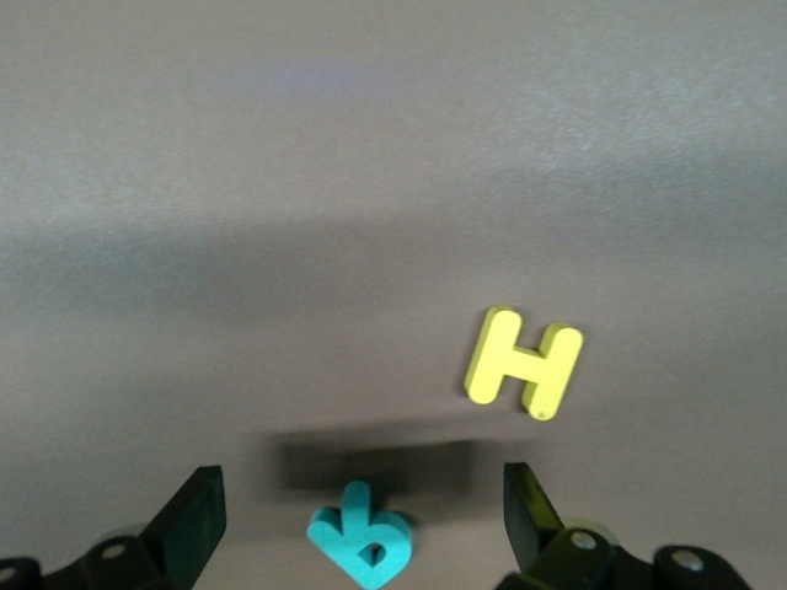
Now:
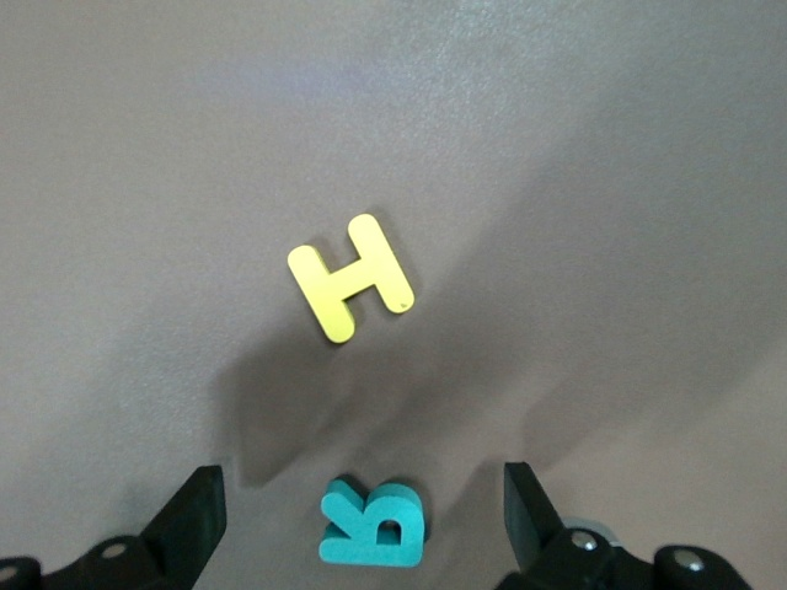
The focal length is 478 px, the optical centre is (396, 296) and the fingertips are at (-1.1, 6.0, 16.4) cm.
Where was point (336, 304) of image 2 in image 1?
[496, 373]
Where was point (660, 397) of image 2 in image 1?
out of view
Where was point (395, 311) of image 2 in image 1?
[531, 413]
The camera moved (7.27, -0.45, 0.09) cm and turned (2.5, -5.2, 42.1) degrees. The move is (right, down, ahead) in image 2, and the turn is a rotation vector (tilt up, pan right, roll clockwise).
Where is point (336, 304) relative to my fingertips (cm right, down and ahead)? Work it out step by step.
Same point in image 1: (496, 373)
Lens distortion: small
Without the rotation = (496, 373) rotated by (-2.5, 5.2, -42.1) degrees = (573, 290)
Disparity in x = 573 − 336 = 237 px
Pixels from centre = 573 − 396 = 177 px
Depth = (focal length × move right − pixels from centre × move ahead) / disparity = (478 × 7.27 − 177 × 0.09) / 237 = (3475.06 − 15.93) / 237 = 3459.13 / 237 = 14.6 cm
Right of the camera = (x − centre x) × depth / focal length = (336 − 396) × 14.6 / 478 = -1.8 cm
Down from the camera = (y − centre y) × depth / focal length = (304 − 296) × 14.6 / 478 = 0.2 cm
Offset = (right, down, depth) − fingertips = (-1.8, 0.2, 14.6) − (-1.1, 6.0, 16.4) = (-0.7, -5.8, -1.8) cm
Between the fingers? no
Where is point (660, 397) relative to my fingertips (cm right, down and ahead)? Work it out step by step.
Same point in image 1: out of view, so can't triangulate
Depth by eye ≈ 15.8 cm
Right of the camera ≈ 8.9 cm
Down from the camera ≈ 3.4 cm
Offset = (right, down, depth) − fingertips = (8.9, 3.4, 15.8) − (-1.1, 6.0, 16.4) = (10.0, -2.6, -0.6) cm
Between the fingers? no
